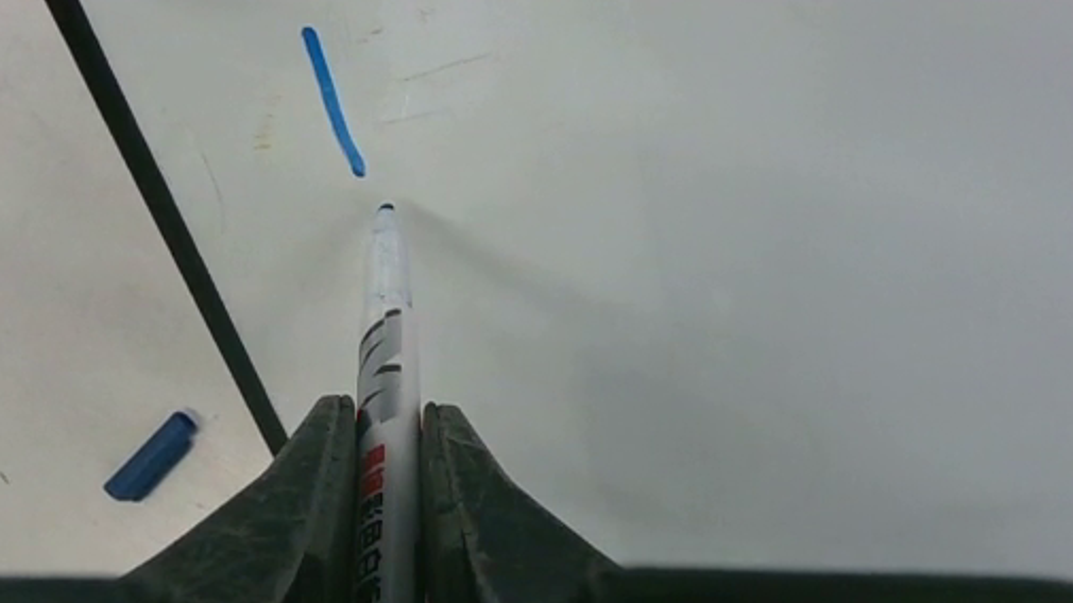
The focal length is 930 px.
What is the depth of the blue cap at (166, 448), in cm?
36.4
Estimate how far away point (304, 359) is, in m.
0.23
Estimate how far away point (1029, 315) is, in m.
0.23
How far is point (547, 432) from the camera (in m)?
0.26
